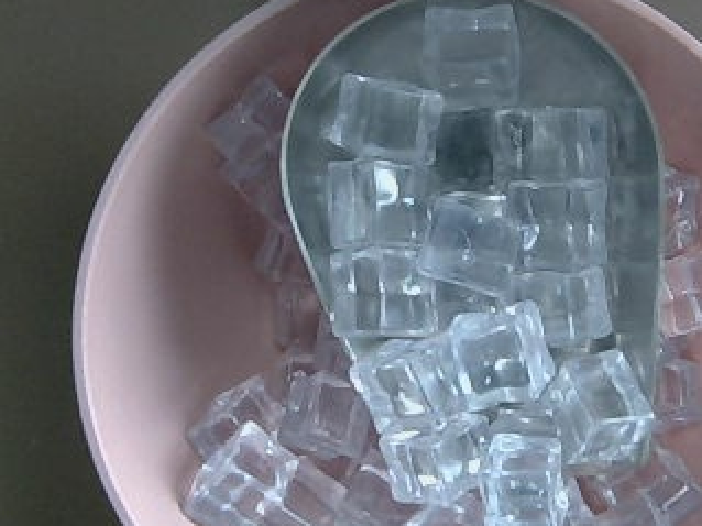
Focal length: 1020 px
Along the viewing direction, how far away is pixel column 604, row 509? About 298 millimetres.
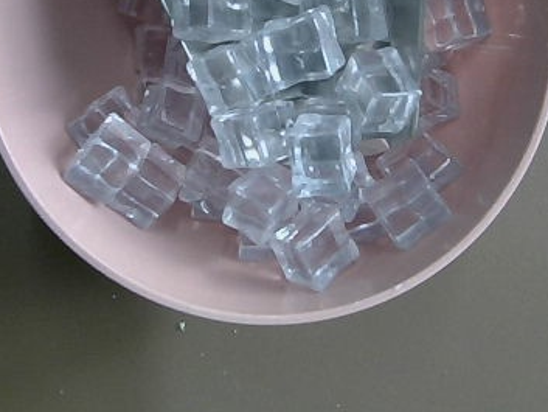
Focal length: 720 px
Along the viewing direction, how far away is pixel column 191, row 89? About 278 millimetres.
